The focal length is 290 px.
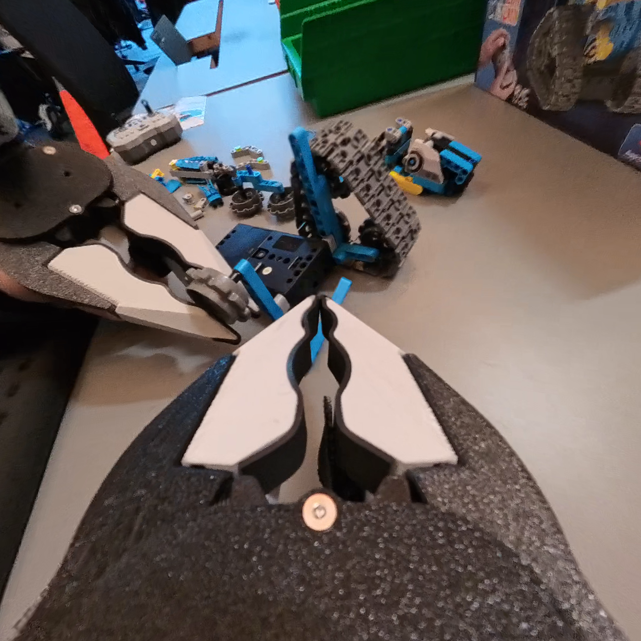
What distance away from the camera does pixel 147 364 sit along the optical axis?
231 mm

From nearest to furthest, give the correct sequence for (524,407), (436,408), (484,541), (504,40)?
(484,541) → (436,408) → (524,407) → (504,40)

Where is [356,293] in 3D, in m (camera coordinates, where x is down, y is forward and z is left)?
(-0.021, 0.233, -0.030)

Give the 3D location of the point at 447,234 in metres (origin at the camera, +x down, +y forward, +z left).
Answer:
(-0.075, 0.252, -0.111)

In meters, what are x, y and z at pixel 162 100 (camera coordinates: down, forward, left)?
(-0.449, 0.604, 0.322)

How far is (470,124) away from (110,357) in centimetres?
45.1

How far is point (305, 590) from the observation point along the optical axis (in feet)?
0.136

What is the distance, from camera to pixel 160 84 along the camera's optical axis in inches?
26.20

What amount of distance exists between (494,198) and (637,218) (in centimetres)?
10.2

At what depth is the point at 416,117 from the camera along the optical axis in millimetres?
375

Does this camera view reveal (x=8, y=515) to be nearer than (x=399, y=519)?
No

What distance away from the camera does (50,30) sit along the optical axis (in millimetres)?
841

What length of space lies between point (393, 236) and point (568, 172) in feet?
0.658

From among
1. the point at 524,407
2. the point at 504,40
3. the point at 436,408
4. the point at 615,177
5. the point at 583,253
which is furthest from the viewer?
the point at 504,40

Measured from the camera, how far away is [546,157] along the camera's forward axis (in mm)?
284

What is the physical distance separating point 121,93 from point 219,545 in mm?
1443

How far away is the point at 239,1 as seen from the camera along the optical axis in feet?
3.494

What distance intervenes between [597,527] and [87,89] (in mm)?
1350

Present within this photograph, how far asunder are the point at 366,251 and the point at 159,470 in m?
0.195

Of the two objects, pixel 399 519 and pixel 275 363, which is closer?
pixel 399 519

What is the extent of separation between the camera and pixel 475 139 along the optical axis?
324 mm

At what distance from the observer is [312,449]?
0.565 feet

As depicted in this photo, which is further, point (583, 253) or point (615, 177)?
point (615, 177)
